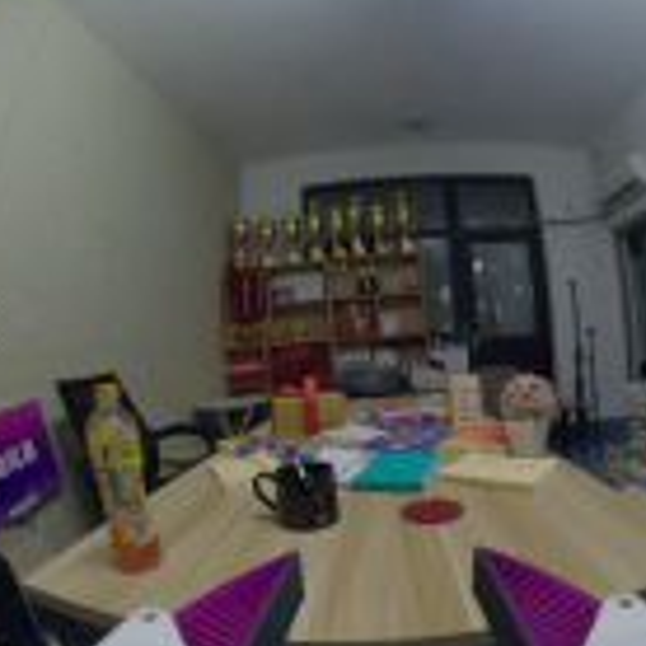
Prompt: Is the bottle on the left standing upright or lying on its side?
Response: The bottle is standing upright.

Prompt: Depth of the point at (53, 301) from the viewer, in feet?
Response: 6

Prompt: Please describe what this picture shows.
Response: The picture shows a room seen from behind a pair of purple-padded gripper jaws, with various items on a table in front and shelves against the far wall.

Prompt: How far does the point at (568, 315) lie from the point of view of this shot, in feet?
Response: 12

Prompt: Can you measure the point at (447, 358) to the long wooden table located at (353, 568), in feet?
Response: 11

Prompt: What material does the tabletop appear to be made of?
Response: Light-coloured wood or wood laminate.

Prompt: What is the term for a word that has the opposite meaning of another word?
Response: A word that has the opposite meaning of another word is called an antonym.

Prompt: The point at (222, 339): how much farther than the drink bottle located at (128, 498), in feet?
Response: 11

